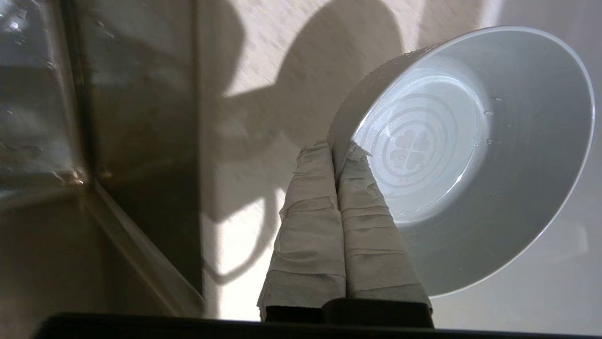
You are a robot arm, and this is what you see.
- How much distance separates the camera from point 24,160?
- around 26.9 centimeters
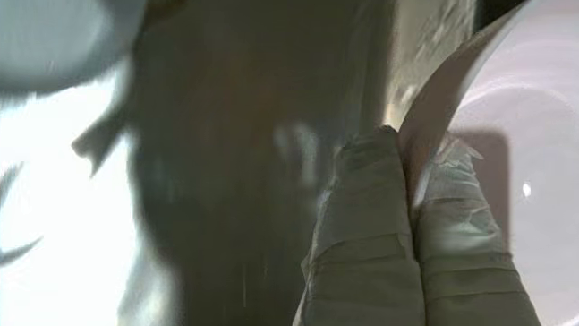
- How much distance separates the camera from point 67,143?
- around 34.1 centimeters
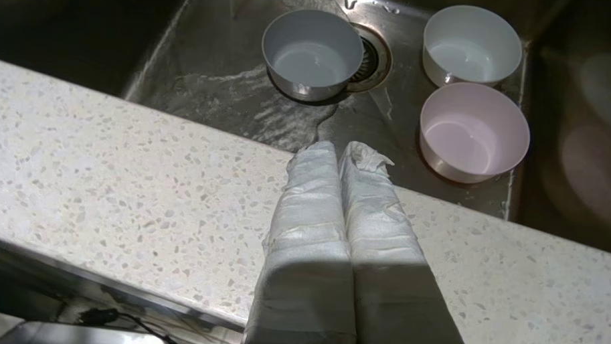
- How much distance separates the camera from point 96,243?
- around 21.4 centimeters
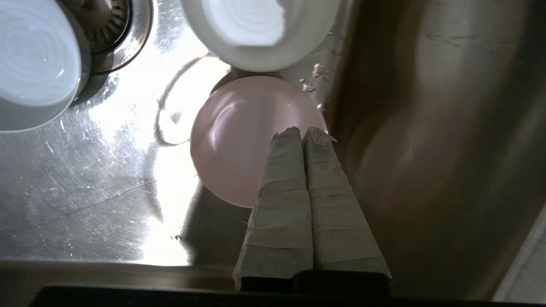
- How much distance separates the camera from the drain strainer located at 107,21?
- around 23.5 centimeters
